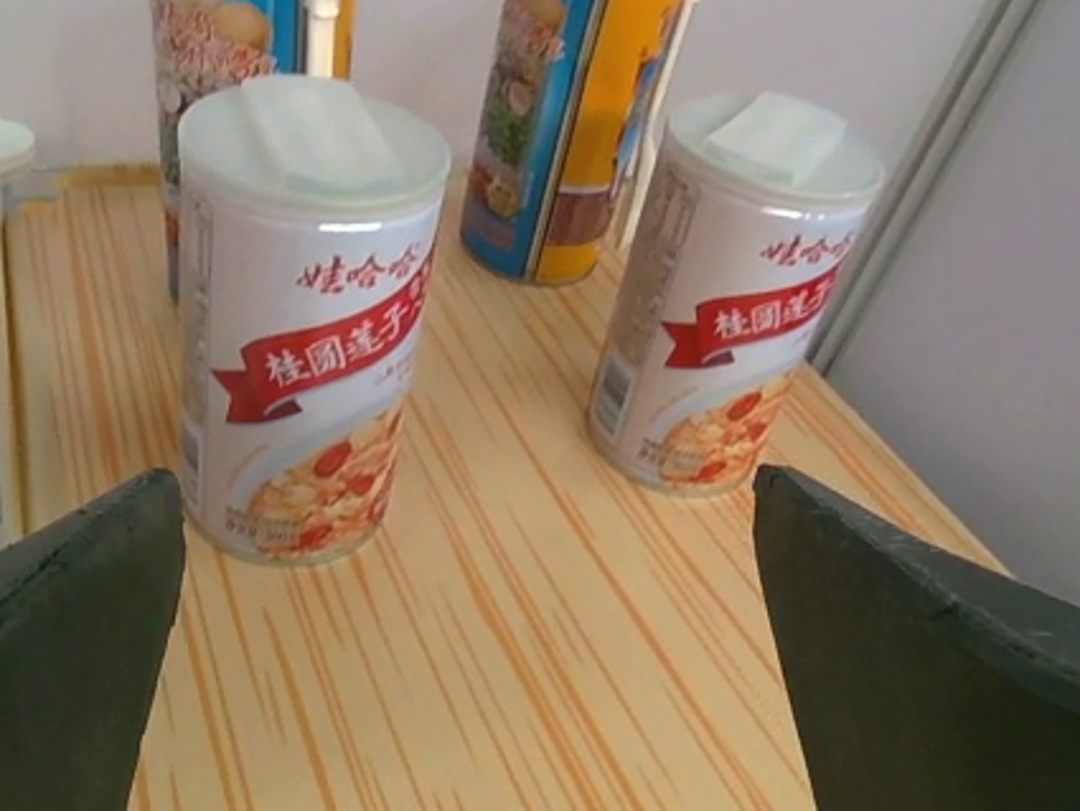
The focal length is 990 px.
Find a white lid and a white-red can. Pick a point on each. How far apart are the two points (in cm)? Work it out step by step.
White lid: pixel (288, 141), depth ≈ 23.3 cm
White-red can: pixel (763, 189), depth ≈ 27.4 cm
Difference across the image ≈ 12.4 cm
Depth difference = 27.4 - 23.3 = 4.1 cm
Distance = √(difference across the image² + depth difference²) = √(12.4² + 4.1²) = 13.1 cm
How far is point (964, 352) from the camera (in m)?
0.870
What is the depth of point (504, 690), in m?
0.266
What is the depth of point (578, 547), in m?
0.314
